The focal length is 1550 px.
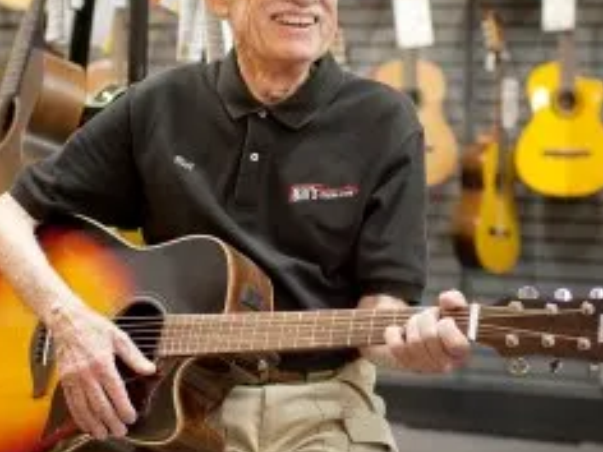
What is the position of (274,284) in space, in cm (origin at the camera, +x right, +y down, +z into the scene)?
(-4, 8, 224)

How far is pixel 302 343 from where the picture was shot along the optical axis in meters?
2.11

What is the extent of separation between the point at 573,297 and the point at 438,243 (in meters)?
3.51

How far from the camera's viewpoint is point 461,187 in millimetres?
5332

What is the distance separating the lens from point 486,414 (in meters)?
5.31

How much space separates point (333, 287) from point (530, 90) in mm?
3144

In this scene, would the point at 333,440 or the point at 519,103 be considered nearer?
the point at 333,440

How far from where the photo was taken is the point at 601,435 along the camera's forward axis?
17.1 ft

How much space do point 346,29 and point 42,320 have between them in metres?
3.52

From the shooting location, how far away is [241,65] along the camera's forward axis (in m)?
2.30

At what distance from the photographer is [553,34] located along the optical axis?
5382 mm

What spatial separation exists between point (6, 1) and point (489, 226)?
2.01m

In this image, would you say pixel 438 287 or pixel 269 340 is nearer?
pixel 269 340

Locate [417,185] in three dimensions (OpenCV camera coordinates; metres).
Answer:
(0.17, -0.06, 2.25)

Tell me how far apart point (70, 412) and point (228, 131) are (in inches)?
18.3

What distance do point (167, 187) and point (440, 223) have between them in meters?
3.28

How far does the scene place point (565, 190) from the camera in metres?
5.18

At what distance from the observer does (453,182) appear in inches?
216

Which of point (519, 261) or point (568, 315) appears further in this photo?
point (519, 261)

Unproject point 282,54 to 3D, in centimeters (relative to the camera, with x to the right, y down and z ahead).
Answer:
(-3, -25, 224)

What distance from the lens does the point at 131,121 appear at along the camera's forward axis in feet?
7.66
